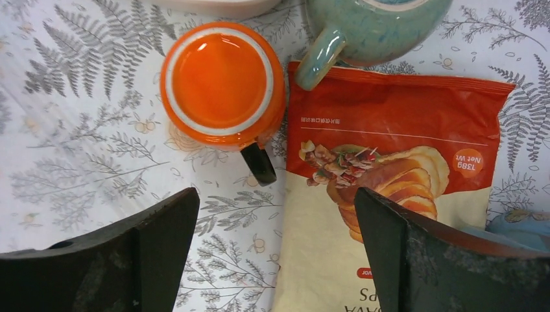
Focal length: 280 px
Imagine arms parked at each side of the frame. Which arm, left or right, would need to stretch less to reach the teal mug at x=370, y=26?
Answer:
right
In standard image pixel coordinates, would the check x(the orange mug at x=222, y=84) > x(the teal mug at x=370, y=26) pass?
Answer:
no
